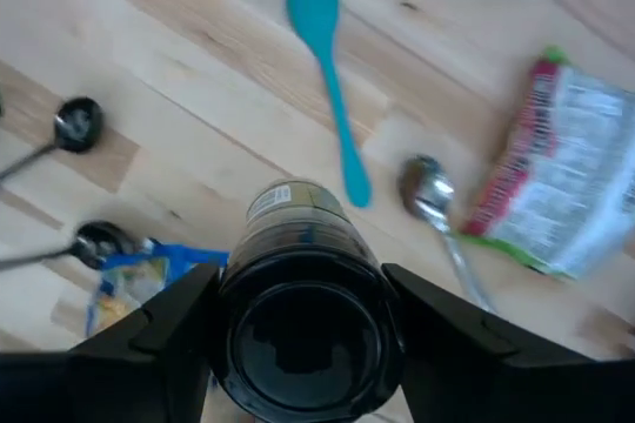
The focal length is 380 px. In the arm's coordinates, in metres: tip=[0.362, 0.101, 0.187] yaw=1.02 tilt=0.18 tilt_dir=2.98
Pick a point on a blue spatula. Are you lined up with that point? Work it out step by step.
Blue spatula: at (331, 80)
Going straight down, the gripper lands at: (302, 279)
Offset right in the image ≈ 0.024 m
Offset up in the image ≈ 0.082 m
Image right, in the arm's axes = (cos(yaw), sin(yaw)) = (cos(1.02), sin(1.02)) = (0.523, 0.852)
Image up, in the arm's axes = (-sin(yaw), cos(yaw)) = (-0.852, 0.523)
Move = offset right × image right + offset up × image up = 0.024 × (0.523, 0.852) + 0.082 × (-0.852, 0.523) = (-0.057, 0.063) m
New position = tip + move = (0.362, 0.101) + (-0.057, 0.063) = (0.305, 0.164) m
Distance to move = √((-0.057)² + 0.063²) = 0.085 m
Lined up (within 0.02 m)? 0.085 ≥ 0.02, so no
